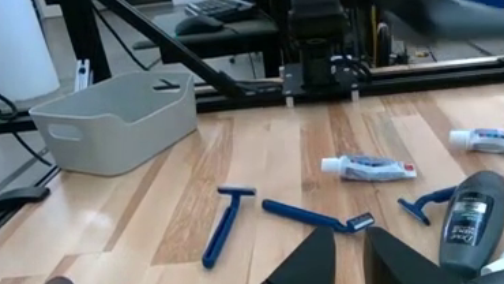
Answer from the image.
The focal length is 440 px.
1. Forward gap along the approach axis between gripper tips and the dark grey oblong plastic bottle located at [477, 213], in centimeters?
20.7 cm
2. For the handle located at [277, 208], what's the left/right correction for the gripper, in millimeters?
Left: 41 mm
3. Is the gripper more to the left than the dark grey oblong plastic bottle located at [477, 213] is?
Yes
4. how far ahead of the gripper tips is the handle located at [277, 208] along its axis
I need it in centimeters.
29.9 cm
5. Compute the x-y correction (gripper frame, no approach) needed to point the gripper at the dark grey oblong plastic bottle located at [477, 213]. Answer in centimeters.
Right: 11.8 cm and down: 9.4 cm
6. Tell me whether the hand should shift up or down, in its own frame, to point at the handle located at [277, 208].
Down
